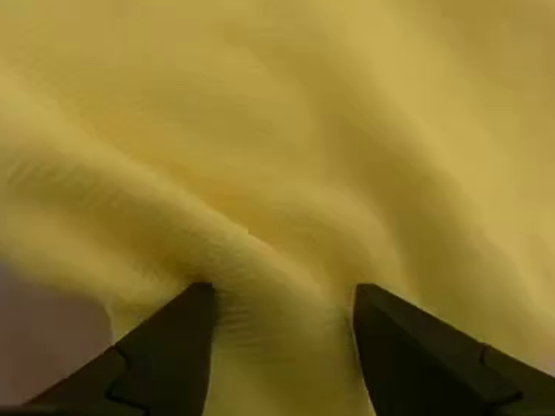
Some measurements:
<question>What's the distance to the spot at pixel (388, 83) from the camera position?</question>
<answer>About 118 millimetres</answer>
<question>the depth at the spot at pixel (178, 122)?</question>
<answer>About 107 millimetres</answer>
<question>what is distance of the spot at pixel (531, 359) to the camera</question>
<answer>About 123 millimetres</answer>
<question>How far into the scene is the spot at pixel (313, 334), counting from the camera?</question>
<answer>About 107 millimetres</answer>
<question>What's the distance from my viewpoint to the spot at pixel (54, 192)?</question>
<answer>About 96 millimetres</answer>
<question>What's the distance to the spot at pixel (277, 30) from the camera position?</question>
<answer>About 112 millimetres</answer>
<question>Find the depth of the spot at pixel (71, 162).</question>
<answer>About 97 millimetres</answer>
